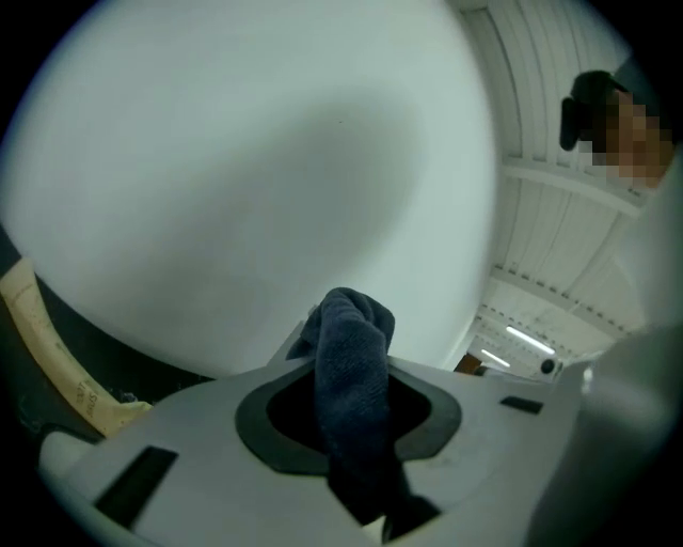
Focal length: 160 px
How far from the camera would you say the cloth near <352, 395> is?
[A] 6.6 cm
[B] 3.3 cm
Answer:
[A]
Tell me whether the spot at <242, 233> is closer to the camera than the spot at <408, 163>.
[A] Yes
[B] No
Answer:
[A]
From this vantage point, how far off is the spot at <320, 249>?
[A] 40.2 cm
[B] 6.2 cm
[C] 21.6 cm
[D] 11.6 cm
Answer:
[C]
What's the distance from my viewpoint to the spot at <411, 206>?
[A] 18.7 cm
[B] 30.7 cm
Answer:
[B]
How far does the spot at <305, 180> lie from the point of view of this shot?
[A] 17.0 cm
[B] 24.3 cm
Answer:
[A]
